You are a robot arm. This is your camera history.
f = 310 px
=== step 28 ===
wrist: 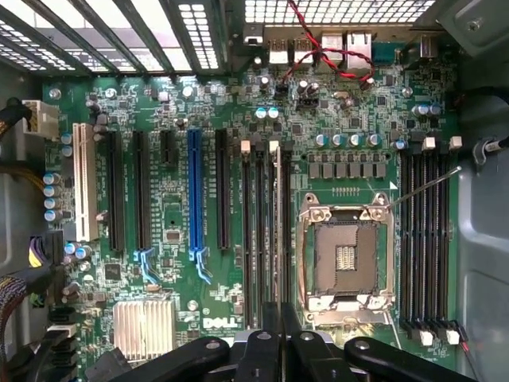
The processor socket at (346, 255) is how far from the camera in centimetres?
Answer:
24.7cm.
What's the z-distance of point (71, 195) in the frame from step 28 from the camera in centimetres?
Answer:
23.9cm.
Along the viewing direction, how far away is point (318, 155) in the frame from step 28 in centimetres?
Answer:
24.5cm.
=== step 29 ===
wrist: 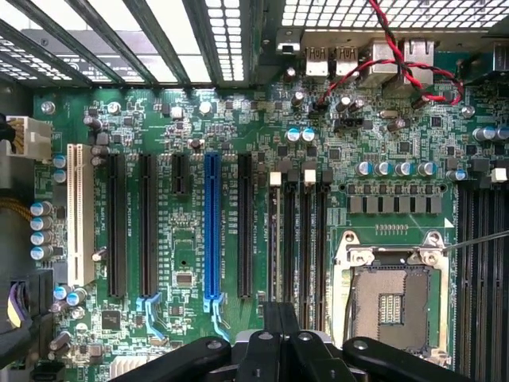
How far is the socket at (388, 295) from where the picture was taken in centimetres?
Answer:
20.4cm.
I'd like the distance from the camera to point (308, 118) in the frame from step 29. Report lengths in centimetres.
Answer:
20.2cm.
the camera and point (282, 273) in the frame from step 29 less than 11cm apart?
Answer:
No.
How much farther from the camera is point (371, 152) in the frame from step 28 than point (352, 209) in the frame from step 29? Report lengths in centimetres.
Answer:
4.7cm.
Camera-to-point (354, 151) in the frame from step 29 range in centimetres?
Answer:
20.3cm.
